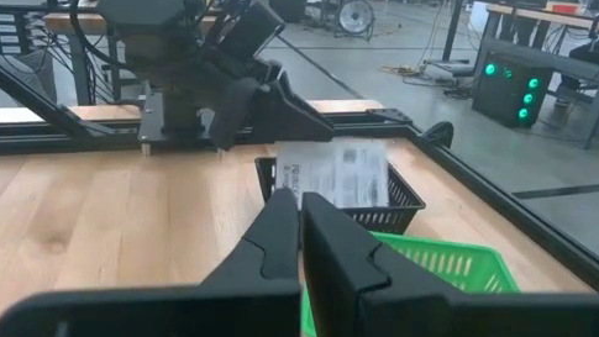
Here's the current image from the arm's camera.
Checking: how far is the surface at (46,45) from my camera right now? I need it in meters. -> 1.66
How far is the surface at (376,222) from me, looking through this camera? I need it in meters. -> 0.39
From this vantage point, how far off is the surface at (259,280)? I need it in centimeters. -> 6
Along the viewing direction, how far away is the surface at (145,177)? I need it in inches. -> 20
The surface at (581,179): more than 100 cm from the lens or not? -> yes
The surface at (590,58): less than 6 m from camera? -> yes
